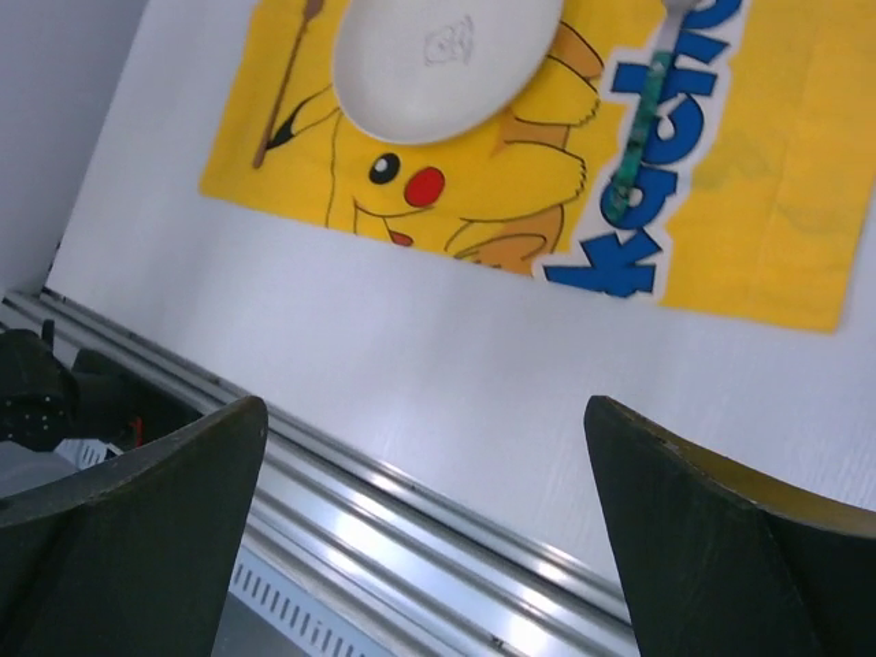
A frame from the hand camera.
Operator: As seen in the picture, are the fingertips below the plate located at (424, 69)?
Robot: yes
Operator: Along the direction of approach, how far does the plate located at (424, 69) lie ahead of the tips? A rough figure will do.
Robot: ~0.37 m
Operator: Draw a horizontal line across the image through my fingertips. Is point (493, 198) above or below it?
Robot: above
